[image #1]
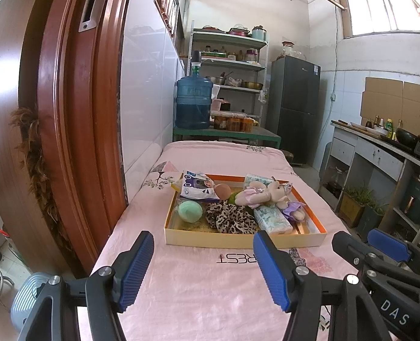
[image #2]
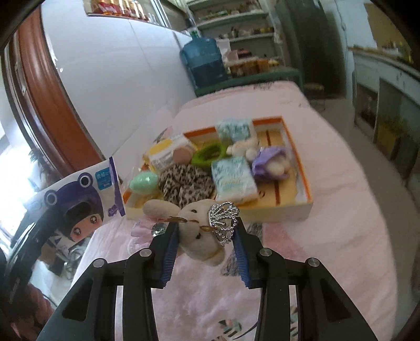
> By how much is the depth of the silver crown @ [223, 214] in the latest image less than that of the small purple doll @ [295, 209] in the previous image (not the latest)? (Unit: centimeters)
23.0 cm
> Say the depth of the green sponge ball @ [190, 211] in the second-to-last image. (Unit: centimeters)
31.7 cm
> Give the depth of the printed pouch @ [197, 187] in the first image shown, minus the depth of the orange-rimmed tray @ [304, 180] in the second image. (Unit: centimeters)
18.1 cm
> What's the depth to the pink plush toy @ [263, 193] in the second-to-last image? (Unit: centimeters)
35.4 cm
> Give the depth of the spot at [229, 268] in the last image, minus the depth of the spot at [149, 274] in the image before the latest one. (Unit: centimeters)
-6.3 cm
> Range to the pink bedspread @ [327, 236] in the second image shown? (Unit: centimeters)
14.0 cm
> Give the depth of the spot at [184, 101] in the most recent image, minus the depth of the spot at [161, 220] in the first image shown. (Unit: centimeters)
53.0 cm
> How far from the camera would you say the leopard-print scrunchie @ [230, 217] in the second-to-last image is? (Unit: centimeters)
33.4 cm
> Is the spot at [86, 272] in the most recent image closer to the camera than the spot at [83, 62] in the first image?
yes
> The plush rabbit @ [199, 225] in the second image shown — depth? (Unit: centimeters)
10.9 cm
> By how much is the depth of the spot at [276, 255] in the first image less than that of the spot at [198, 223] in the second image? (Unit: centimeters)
2.5 cm
